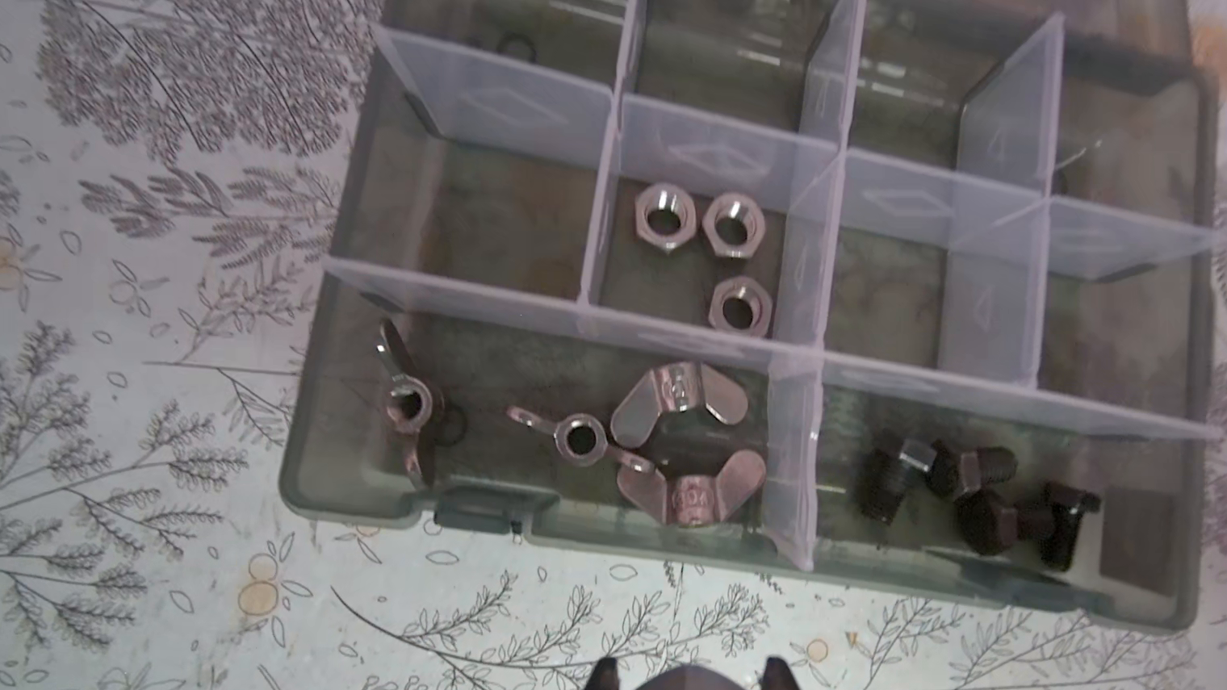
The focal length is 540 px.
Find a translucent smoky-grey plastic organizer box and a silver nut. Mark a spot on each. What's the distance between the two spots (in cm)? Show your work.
Translucent smoky-grey plastic organizer box: at (1051, 129), depth ≈ 18.4 cm
Silver nut: at (663, 207), depth ≈ 21.7 cm
Gap across the image ≈ 13.5 cm
Depth gap = 21.7 − 18.4 = 3.3 cm
Total distance = √(gap across the image² + depth gap²) = √(13.5² + 3.3²) = 13.9 cm
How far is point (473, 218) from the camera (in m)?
0.213
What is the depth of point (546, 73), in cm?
16.2
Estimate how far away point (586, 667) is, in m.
0.205
